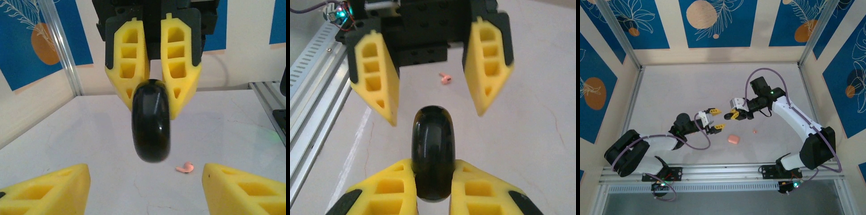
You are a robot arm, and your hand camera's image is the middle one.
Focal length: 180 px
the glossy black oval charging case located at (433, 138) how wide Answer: Probably around 1.9 cm.
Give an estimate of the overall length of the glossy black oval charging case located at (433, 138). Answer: It measures roughly 4.3 cm.
